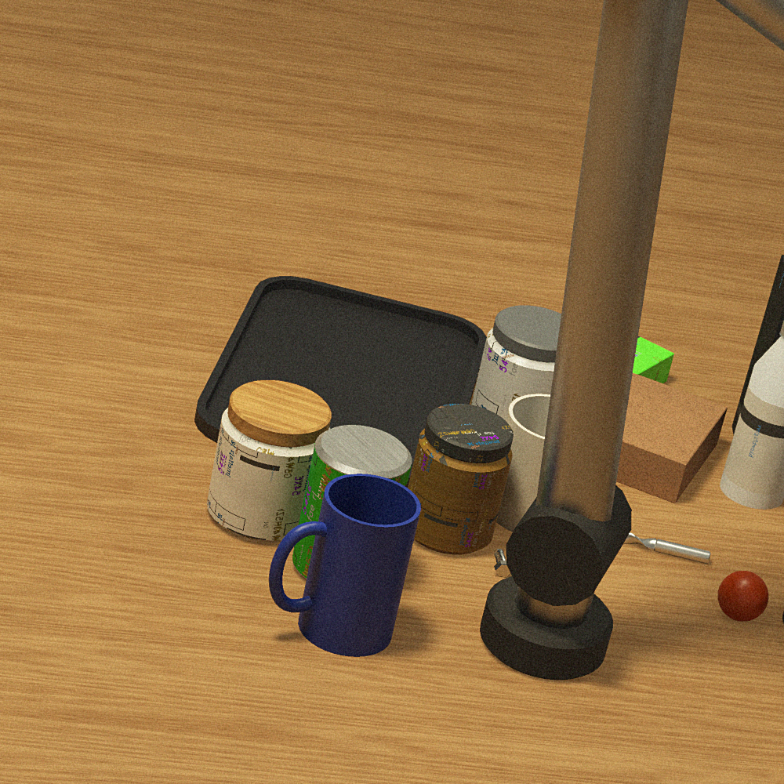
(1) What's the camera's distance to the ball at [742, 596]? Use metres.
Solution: 2.00 metres.
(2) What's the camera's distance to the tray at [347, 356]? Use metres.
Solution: 2.28 metres.
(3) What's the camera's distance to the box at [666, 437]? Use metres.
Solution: 2.18 metres.
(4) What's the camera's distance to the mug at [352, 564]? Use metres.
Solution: 1.84 metres.
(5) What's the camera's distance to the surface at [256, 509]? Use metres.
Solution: 1.97 metres.
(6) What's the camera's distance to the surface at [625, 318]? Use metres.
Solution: 1.79 metres.
